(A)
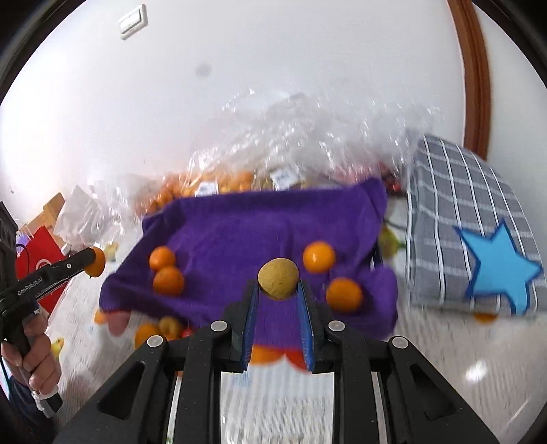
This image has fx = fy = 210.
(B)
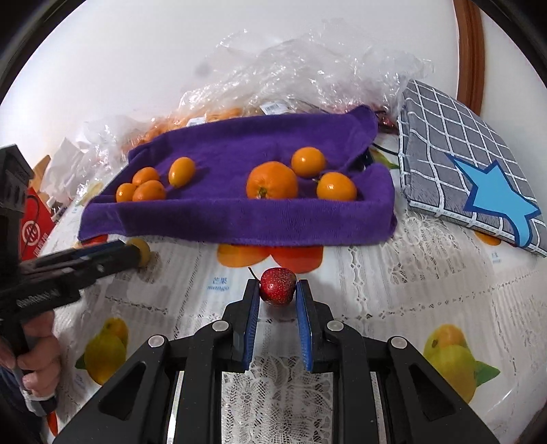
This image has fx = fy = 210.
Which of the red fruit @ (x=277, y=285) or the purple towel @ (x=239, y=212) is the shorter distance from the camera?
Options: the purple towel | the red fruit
the red fruit
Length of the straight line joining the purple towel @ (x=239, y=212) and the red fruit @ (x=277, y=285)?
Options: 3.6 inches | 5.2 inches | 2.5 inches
2.5 inches
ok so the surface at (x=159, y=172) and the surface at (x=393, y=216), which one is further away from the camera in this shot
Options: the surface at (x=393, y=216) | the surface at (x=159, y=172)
the surface at (x=159, y=172)
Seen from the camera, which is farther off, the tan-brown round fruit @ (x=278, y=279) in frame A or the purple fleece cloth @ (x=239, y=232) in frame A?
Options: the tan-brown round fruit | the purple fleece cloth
the purple fleece cloth
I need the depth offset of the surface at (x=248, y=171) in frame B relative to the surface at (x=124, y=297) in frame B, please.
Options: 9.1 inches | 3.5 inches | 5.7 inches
3.5 inches
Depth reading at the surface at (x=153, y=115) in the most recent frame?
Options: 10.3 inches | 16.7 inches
16.7 inches
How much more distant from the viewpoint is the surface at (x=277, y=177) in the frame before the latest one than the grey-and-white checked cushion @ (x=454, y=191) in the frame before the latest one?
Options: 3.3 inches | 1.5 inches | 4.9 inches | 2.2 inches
4.9 inches
